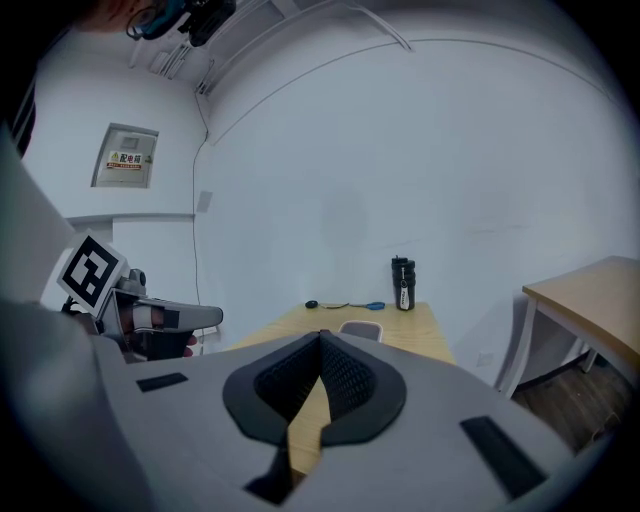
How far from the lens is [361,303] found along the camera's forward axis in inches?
24.89

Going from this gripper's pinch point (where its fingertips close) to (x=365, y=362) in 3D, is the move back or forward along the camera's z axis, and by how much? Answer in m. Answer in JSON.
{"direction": "back", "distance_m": 0.045}

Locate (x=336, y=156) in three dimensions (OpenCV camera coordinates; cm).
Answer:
(6.6, -44.2, 59.9)

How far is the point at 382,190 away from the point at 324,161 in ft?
0.97

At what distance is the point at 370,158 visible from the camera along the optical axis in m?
0.54

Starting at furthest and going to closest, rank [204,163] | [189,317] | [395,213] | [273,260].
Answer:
[204,163]
[273,260]
[395,213]
[189,317]

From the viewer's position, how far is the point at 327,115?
0.58 m

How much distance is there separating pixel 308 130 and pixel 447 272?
2.946ft

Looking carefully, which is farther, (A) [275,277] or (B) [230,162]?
(B) [230,162]

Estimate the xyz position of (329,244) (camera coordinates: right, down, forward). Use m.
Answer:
(0.035, -0.050, 0.663)

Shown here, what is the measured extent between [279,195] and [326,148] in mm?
329

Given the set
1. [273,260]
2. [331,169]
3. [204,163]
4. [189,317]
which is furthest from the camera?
[204,163]

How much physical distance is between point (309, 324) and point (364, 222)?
448 mm

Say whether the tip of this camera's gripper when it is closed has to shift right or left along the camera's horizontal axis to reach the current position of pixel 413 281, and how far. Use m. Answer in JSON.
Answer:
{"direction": "right", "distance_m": 0.328}

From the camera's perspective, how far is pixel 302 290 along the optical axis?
749 millimetres

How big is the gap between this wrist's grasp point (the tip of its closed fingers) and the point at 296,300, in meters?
0.70

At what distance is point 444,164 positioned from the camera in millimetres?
428

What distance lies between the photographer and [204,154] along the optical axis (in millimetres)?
978

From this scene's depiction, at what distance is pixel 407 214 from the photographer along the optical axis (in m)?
0.52

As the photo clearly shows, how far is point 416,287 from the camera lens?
1.739 ft

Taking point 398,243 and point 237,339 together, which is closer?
point 398,243

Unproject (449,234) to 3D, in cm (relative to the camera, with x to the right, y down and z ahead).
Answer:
(47.3, -7.9, 46.0)

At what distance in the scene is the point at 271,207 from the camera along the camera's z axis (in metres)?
0.77

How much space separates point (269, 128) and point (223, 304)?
1328mm

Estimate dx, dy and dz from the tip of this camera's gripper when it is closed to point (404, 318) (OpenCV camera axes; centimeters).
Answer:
(28.3, 15.5, 34.0)

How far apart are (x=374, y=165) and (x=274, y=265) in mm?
684

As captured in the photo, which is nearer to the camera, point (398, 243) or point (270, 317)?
point (398, 243)
